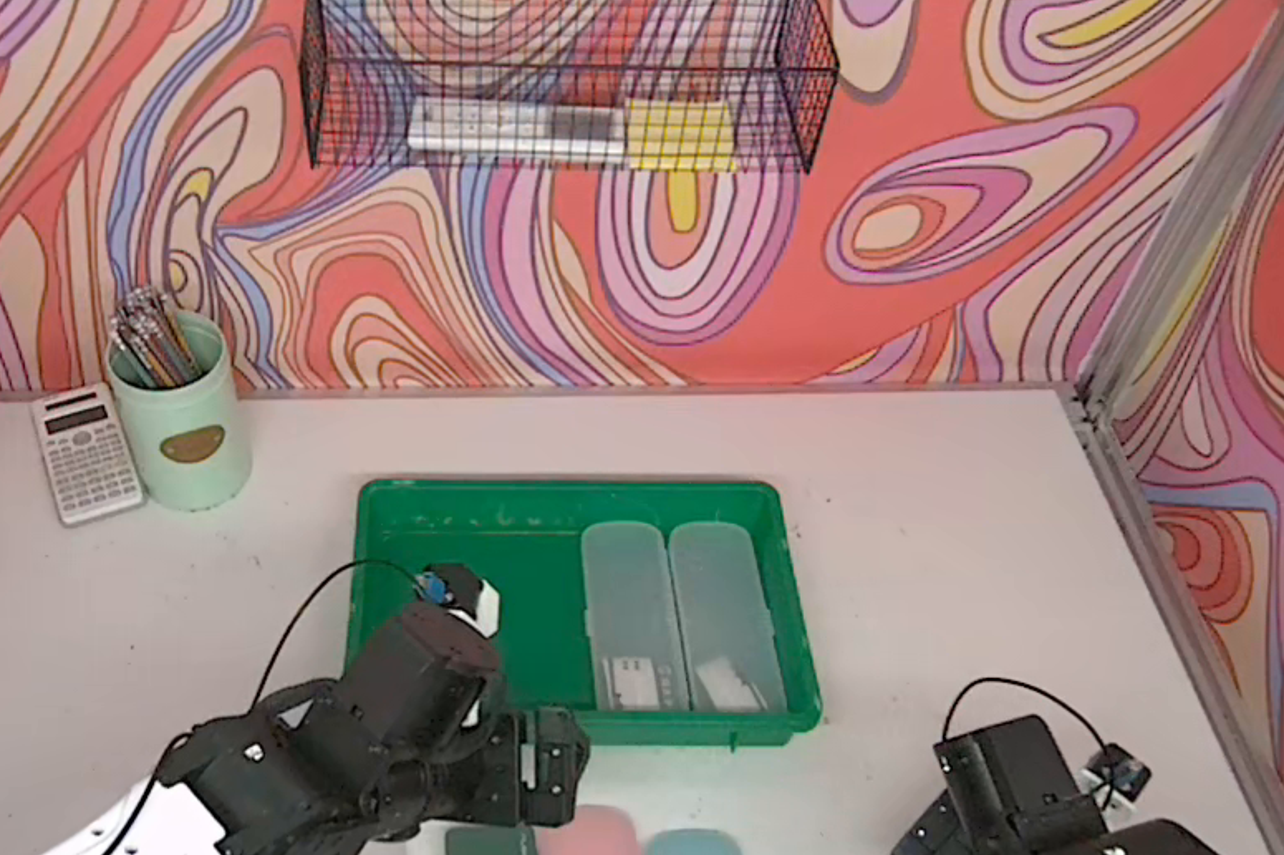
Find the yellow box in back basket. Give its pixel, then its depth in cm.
(703, 136), 93.8 cm
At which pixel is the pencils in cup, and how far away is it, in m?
(146, 330), 1.039 m
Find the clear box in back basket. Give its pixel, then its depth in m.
(499, 131), 0.835 m
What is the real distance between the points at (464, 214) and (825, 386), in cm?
43.1
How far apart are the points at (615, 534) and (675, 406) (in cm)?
23.0
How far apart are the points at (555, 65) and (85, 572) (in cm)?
61.0
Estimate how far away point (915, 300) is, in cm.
119.1
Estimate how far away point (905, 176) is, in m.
1.089
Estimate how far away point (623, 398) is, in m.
1.269
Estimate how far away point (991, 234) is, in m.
1.135
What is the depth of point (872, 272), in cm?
117.0
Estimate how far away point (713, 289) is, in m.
1.184
